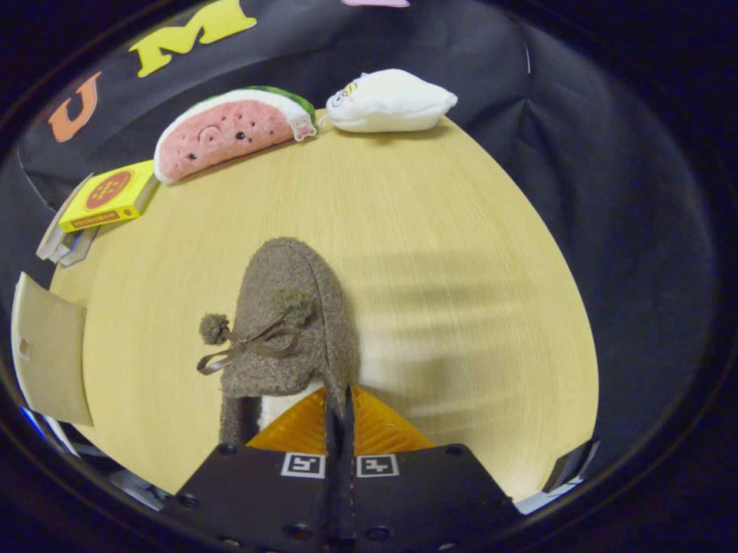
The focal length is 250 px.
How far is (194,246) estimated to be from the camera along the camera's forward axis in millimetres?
239

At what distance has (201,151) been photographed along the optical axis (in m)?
0.274

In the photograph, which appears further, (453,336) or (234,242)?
(234,242)

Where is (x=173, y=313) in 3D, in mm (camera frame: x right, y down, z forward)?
(-198, 43, 192)

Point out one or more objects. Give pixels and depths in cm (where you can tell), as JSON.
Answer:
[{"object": "pale wooden tabletop", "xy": [435, 253], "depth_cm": 21.2}, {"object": "yellow box", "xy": [108, 196]}, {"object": "watermelon plush", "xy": [227, 130], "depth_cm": 26.3}, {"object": "white plush", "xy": [389, 101], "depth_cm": 24.7}]

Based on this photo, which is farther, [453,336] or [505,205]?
[505,205]

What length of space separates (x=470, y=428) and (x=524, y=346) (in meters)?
0.084

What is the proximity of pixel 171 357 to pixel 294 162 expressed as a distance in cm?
32.9

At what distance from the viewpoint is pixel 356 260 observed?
21.2 centimetres

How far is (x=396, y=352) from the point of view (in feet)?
0.552

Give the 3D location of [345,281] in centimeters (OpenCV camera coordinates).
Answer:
(-1.9, 0.5, 20.2)

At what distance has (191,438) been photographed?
0.404ft

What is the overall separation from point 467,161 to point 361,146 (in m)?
0.159

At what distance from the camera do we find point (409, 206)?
0.806ft

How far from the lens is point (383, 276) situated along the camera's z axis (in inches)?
7.96

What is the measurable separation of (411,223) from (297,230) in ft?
0.371

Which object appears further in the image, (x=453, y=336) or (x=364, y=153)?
(x=364, y=153)

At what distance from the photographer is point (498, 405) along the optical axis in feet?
0.456
